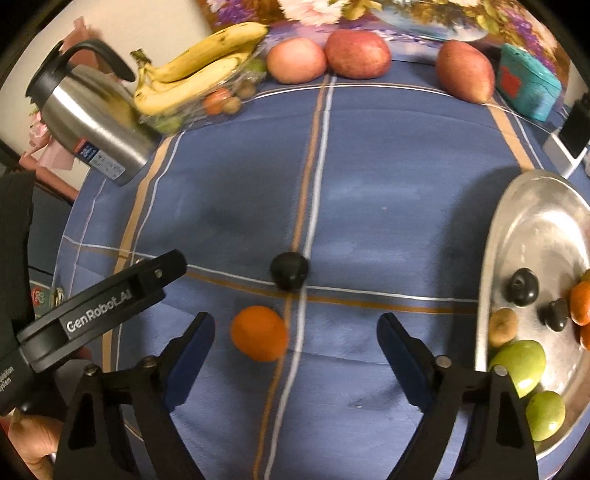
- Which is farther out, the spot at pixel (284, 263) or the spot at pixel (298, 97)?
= spot at pixel (298, 97)
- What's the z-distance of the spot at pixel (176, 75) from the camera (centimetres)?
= 20.4
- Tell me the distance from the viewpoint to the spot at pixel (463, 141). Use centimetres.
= 14.2
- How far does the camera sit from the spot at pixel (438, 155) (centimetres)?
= 14.6
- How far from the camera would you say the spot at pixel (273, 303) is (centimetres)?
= 15.3
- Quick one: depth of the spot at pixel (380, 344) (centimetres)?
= 10.0
